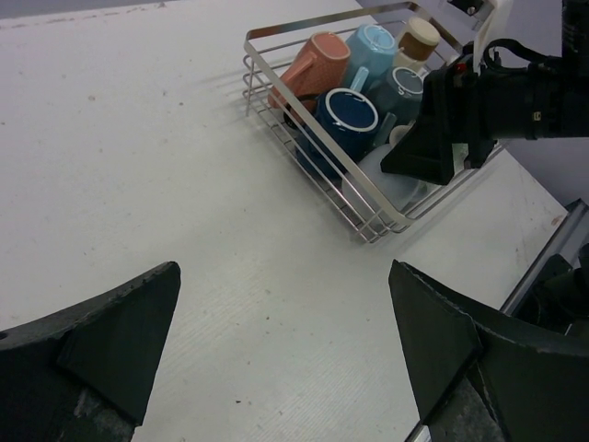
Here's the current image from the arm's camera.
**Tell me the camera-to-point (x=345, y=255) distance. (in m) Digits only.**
0.463

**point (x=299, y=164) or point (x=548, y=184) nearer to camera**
point (x=299, y=164)

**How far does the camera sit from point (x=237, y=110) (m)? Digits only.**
0.521

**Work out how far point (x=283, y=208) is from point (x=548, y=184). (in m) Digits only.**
0.608

